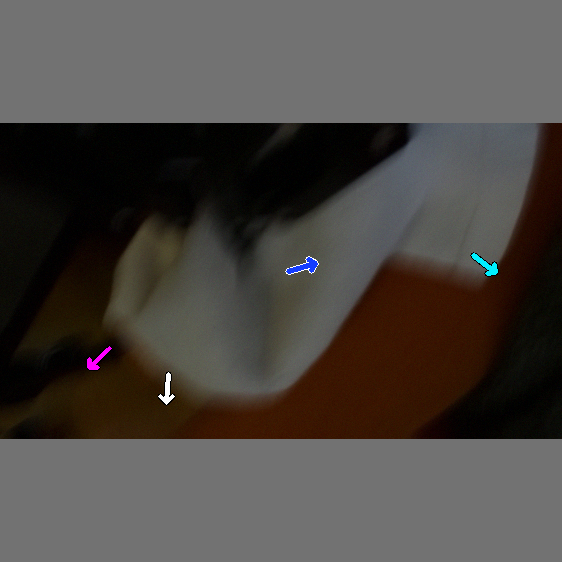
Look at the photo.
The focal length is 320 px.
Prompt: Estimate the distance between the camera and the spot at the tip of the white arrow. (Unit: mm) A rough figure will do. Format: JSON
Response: {"value_mm": 1124}

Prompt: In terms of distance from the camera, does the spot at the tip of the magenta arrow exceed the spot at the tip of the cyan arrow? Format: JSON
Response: {"value": true}

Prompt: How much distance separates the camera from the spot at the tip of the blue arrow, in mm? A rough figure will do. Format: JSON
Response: {"value_mm": 137}

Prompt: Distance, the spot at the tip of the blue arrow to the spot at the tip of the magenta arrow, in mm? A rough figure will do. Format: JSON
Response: {"value_mm": 1122}

